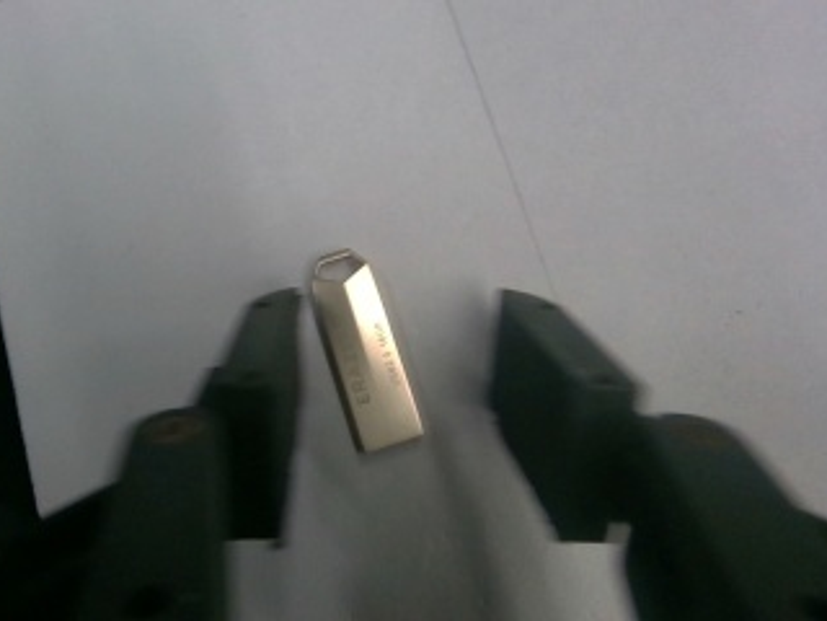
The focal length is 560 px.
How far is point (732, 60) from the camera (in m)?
0.119
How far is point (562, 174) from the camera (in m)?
0.116
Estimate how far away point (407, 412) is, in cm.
10.8
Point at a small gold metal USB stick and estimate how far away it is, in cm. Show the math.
Position in the image: (365, 353)
Edge pixels: (330, 253), (392, 445)
Size in pixels = sqrt((392 - 330)**2 + (445 - 253)**2) = 202 px
True size ~ 3.9 cm
Depth = focal length * true size / size in pixels = 560 * 3.9 / 202 = 10.8 cm
